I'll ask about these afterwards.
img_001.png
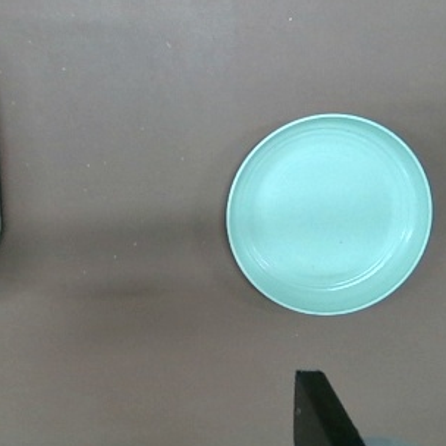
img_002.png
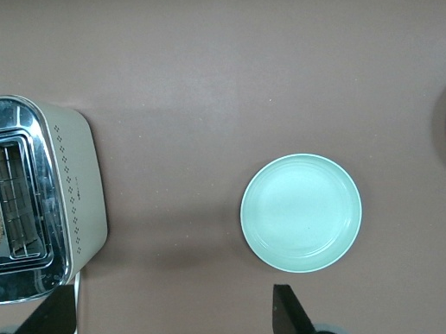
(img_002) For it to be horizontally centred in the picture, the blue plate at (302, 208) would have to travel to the left.
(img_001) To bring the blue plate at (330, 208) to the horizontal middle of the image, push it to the left.
